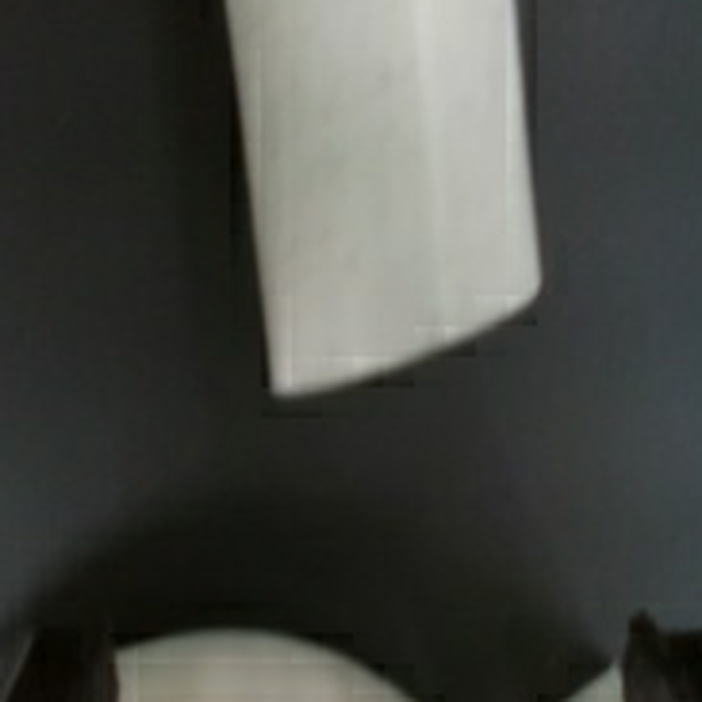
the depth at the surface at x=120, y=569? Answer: 0.123 m.
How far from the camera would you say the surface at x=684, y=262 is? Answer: It's about 0.132 m away.
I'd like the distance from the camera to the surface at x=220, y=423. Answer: 0.122 m from the camera.
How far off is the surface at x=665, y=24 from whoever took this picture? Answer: Depth: 0.125 m.
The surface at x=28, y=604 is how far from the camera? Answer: Looks like 0.122 m.
